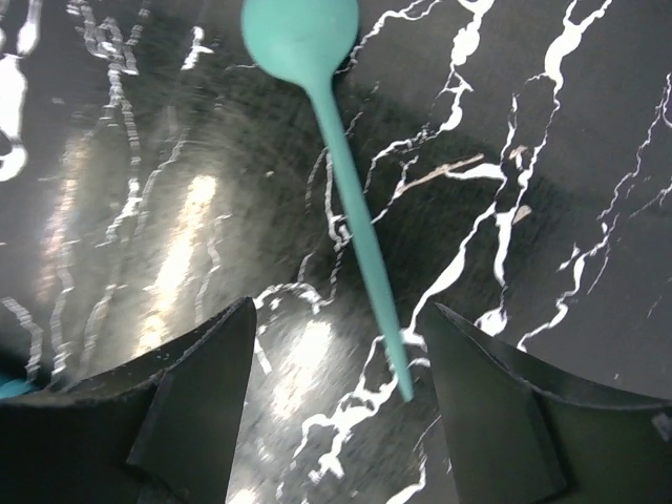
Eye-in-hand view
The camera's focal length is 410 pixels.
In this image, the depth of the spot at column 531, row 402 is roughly 6.6 cm.
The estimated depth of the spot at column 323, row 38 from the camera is 14.5 cm.
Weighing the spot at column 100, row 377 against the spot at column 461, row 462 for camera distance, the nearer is the spot at column 100, row 377.
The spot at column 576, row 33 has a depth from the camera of 14.3 cm.
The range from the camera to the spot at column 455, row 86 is 15.0 cm.
